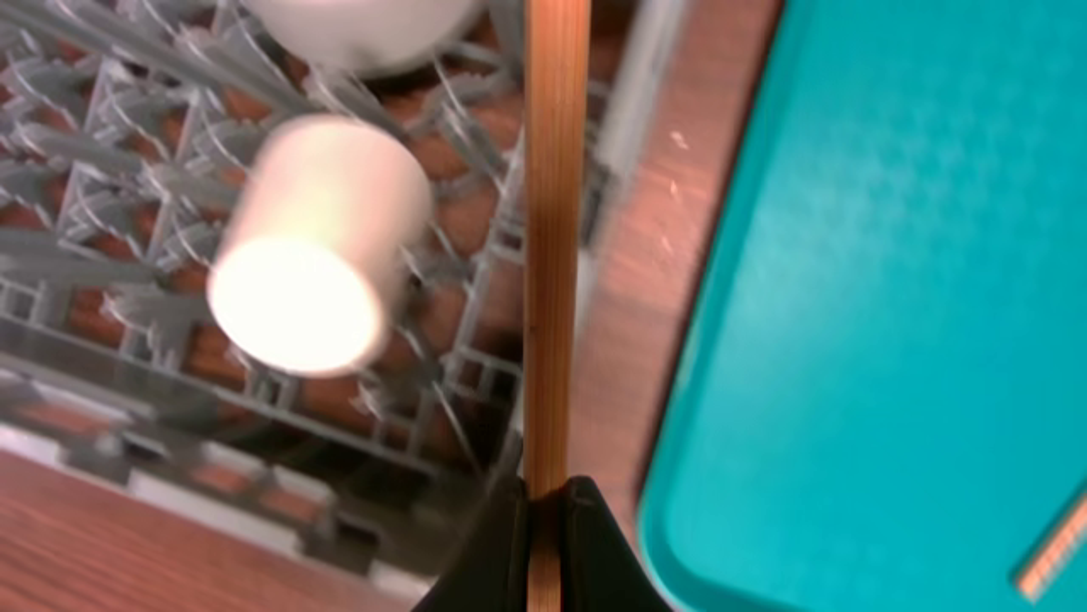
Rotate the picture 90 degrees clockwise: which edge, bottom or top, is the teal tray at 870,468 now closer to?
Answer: bottom
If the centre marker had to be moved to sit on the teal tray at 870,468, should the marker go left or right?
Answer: right
